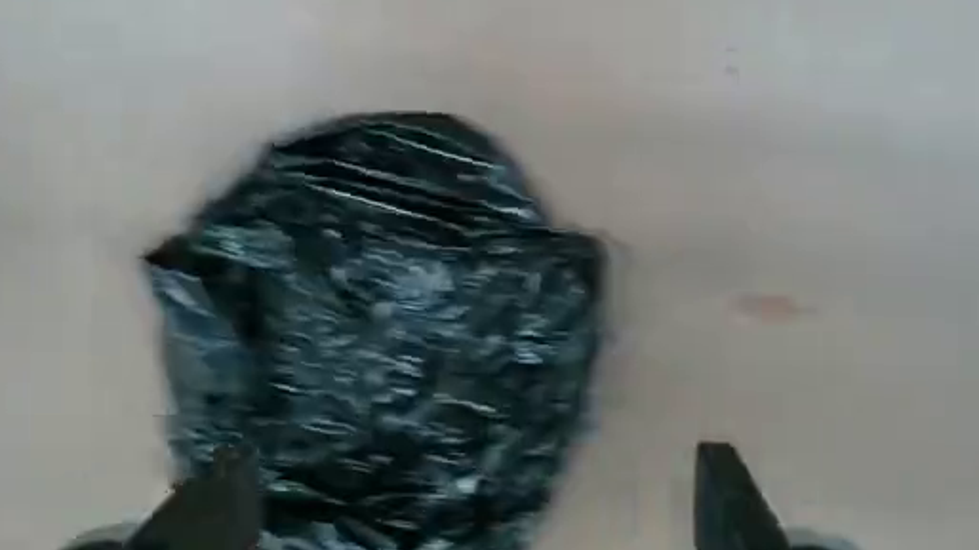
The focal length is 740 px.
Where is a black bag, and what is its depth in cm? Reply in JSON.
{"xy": [387, 337], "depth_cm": 56.5}
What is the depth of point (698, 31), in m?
0.55
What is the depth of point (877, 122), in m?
0.57
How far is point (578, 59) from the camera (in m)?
0.54
